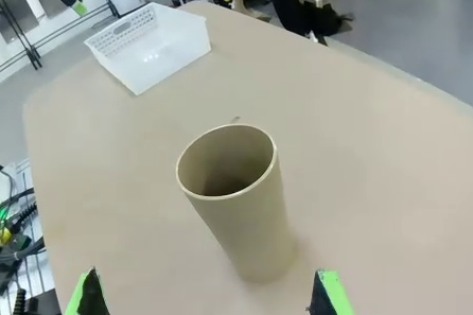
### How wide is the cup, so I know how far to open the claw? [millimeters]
75

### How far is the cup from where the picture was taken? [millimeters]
286

